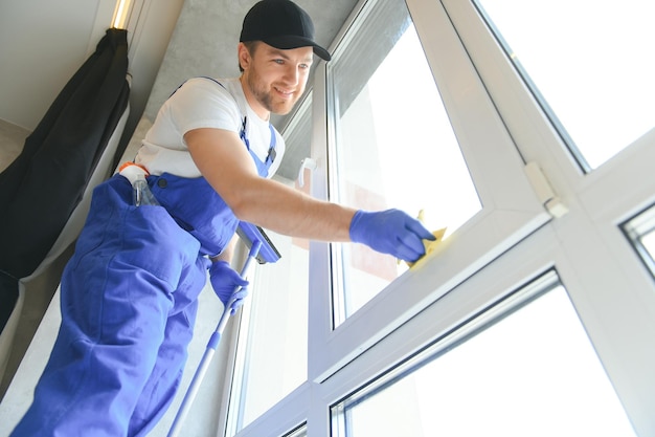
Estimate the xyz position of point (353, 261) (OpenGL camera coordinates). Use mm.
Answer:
(82, -138, -1439)

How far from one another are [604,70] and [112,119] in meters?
2.27

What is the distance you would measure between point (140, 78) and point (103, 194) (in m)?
1.71

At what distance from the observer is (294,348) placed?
1.73 metres

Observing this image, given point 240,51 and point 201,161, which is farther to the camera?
point 240,51

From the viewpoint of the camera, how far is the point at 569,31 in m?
0.93

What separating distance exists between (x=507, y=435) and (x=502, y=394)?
0.21 ft

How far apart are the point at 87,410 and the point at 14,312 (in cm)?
144

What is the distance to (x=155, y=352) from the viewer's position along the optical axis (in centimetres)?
104

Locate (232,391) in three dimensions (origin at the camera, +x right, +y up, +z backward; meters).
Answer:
(-0.40, -0.73, -1.89)

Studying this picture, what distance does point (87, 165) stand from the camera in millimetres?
2098

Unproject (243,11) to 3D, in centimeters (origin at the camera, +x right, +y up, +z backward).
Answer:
(-40, 99, -215)

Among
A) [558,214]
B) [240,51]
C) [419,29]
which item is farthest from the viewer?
[240,51]

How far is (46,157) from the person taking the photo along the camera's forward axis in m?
2.01

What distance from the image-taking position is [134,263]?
3.53 feet

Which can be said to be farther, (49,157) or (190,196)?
(49,157)

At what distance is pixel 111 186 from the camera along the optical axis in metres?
1.31

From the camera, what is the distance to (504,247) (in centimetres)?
79

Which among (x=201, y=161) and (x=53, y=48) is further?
(x=53, y=48)

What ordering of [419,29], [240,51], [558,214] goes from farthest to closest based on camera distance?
1. [240,51]
2. [419,29]
3. [558,214]

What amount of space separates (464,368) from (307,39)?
42.8 inches

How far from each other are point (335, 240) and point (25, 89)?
8.77 feet

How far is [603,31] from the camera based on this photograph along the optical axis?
858 millimetres
